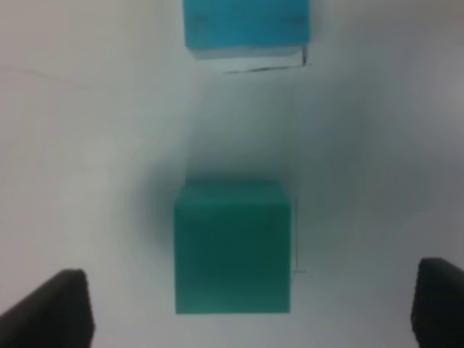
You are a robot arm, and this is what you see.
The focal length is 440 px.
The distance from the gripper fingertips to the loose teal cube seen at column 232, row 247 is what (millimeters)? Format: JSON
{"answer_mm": 28}
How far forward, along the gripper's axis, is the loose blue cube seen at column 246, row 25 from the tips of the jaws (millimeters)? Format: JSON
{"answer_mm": 46}
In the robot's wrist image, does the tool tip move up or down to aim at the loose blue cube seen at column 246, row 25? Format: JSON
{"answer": "up"}
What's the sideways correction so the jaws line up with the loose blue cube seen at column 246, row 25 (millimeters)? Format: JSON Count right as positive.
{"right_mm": 3}
